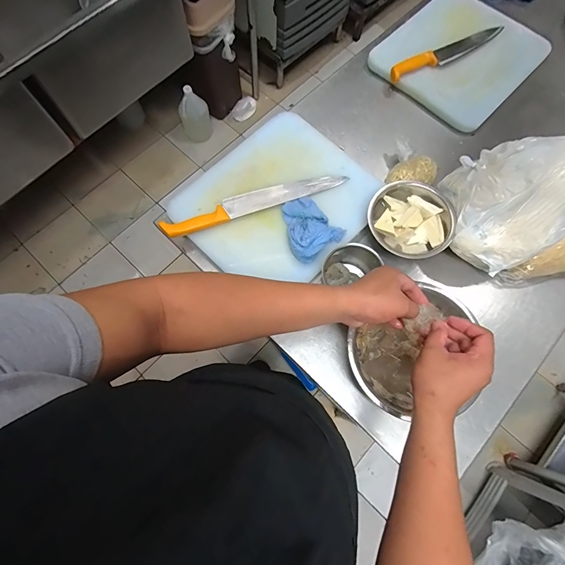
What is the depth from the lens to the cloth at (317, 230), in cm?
70.3
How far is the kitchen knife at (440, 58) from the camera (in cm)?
85.3
